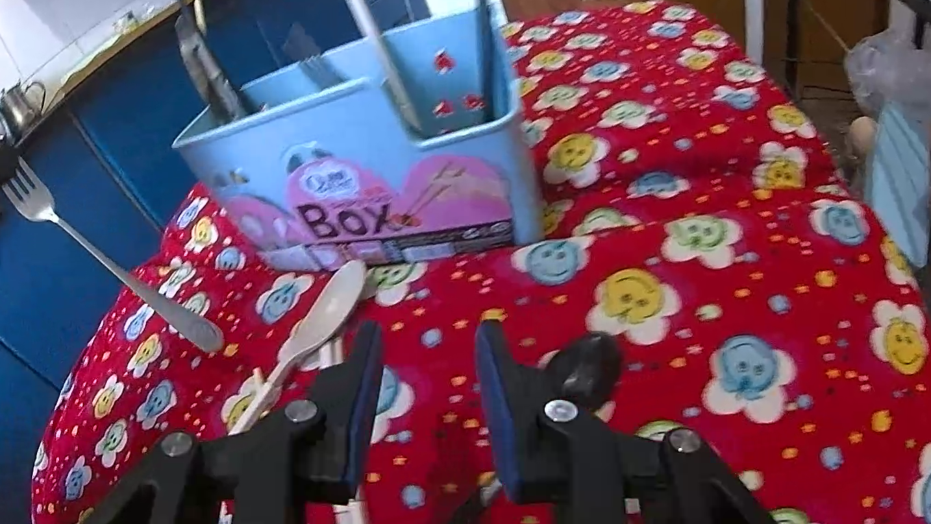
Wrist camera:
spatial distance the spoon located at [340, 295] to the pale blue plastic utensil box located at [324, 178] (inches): 2.5
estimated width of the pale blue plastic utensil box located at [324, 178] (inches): 4.9
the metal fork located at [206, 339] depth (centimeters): 19.1
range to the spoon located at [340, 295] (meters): 0.221
